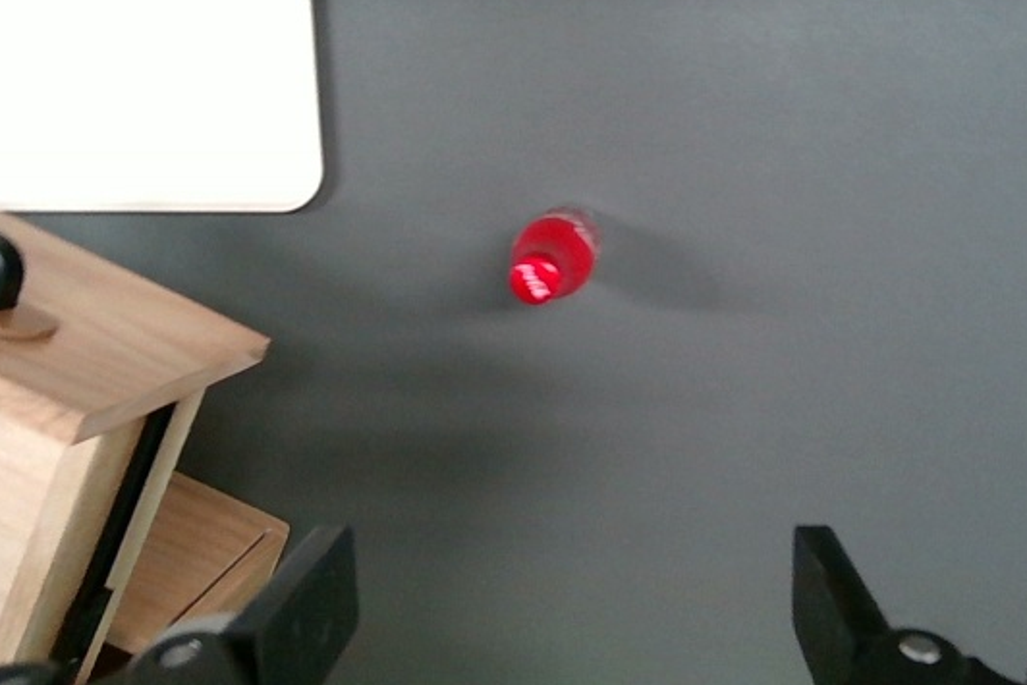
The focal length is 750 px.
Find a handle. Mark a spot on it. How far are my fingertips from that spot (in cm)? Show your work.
Where the fingertips would meet: pixel (566, 540), depth ≈ 15.5 cm
Handle: pixel (6, 269), depth ≈ 33.2 cm
Forward = object depth − fingertip depth = 33.2 − 15.5 = 17.7 cm
Right of the fingertips ≈ -26.3 cm
Down from the fingertips ≈ -6.0 cm
Distance = √(forward² + right² + down²) = √(17.7² + (-26.3)² + (-6.0)²) = 32.3 cm
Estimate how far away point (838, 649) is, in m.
0.107
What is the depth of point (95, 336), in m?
0.358
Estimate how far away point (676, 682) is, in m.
0.667
